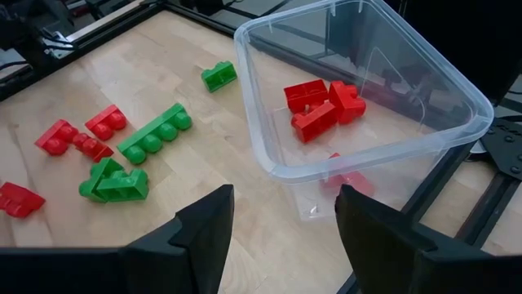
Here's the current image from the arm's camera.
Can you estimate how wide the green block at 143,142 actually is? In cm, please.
Around 4.0 centimetres across.

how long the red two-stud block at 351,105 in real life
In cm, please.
6.4 centimetres end to end.

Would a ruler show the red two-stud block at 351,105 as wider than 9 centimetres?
No.

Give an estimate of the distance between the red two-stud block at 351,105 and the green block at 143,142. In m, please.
Just about 0.329 metres.

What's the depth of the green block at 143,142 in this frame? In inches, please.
Approximately 16.9 inches.

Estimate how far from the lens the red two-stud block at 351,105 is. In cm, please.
About 37.7 centimetres from the camera.

